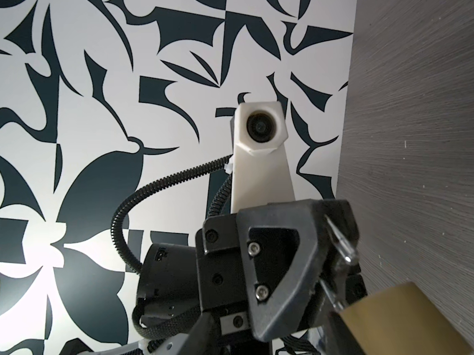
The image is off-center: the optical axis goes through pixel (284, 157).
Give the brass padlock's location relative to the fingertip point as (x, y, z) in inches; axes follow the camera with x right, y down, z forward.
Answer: (1.8, 0.0, -0.3)
